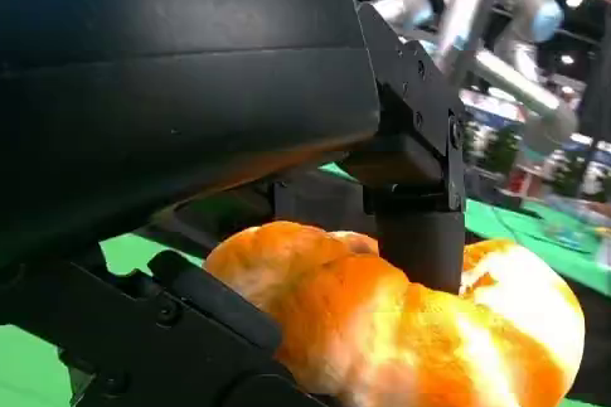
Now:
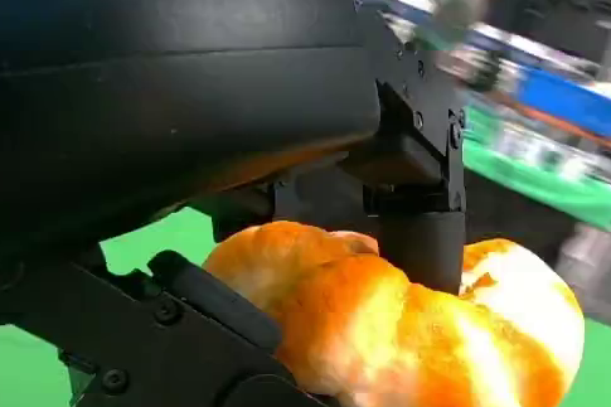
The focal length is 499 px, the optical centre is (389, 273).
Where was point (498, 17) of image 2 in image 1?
[591, 127]
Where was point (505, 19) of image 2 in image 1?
[600, 129]
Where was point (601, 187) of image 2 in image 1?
out of view
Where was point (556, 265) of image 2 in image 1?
out of view
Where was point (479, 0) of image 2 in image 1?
[574, 116]
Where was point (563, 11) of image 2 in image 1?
out of view
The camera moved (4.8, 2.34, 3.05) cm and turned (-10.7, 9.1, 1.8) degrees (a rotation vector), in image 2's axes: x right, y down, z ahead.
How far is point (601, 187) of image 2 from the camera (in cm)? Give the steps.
Match in image 1: out of view, so can't triangulate
Estimated depth ≈ 98.4 cm
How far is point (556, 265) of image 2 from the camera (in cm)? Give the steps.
Match in image 1: out of view, so can't triangulate
Estimated depth ≈ 99.6 cm
